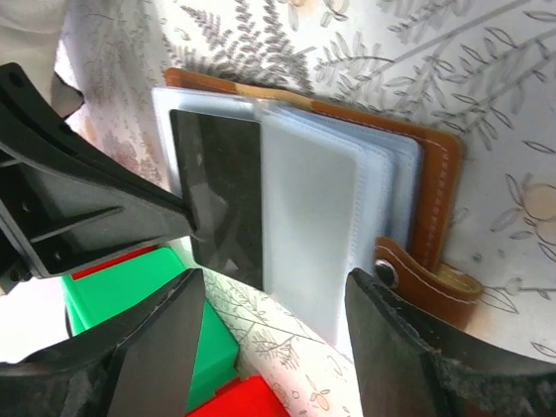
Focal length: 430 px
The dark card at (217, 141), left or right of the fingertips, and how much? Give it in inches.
1.0 in left, roughly.

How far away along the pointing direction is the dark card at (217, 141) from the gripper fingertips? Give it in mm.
The dark card at (217, 141): 66 mm.

